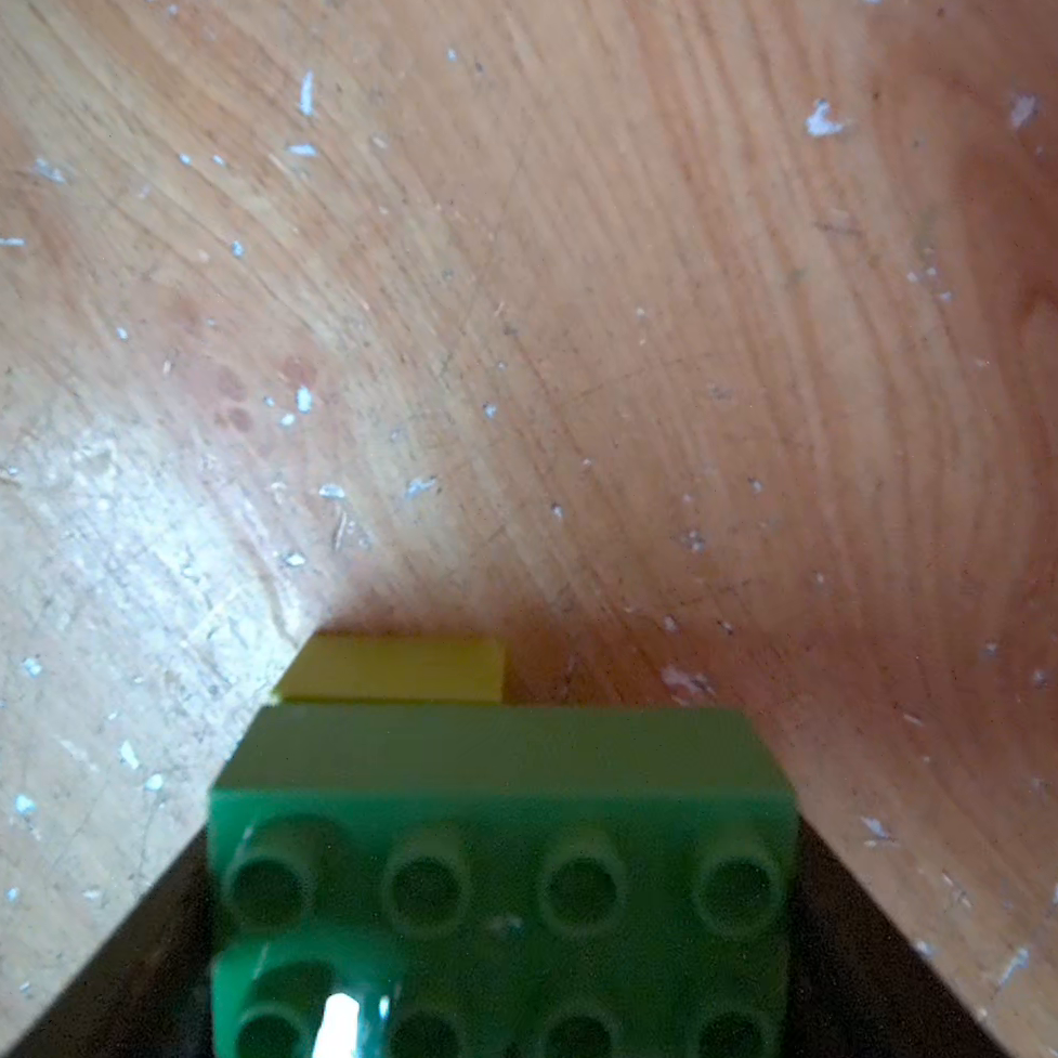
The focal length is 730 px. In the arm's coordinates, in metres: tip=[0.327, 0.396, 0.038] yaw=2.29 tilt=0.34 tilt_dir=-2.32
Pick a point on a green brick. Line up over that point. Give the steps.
Green brick: pixel (499, 877)
Where the gripper would land: (511, 851)
Gap right in the image ≈ -0.001 m
Gap up in the image ≈ 0.011 m (measured parallel to the ground, though from here the point appears below the landing spot)
Image right, in the arm's axes = (cos(yaw), sin(yaw)) = (cos(2.29), sin(2.29)) = (-0.659, 0.752)
Image up, in the arm's axes = (-sin(yaw), cos(yaw)) = (-0.752, -0.659)
Move = gap right × image right + gap up × image up = -0.001 × (-0.659, 0.752) + 0.011 × (-0.752, -0.659) = (-0.008, -0.008) m
Goal = tip + move = (0.327, 0.396) + (-0.008, -0.008) = (0.319, 0.388) m
Distance to move = √((-0.008)² + (-0.008)²) = 0.011 m
Already lined up (within 0.02 m)? 0.011 < 0.02, so yes
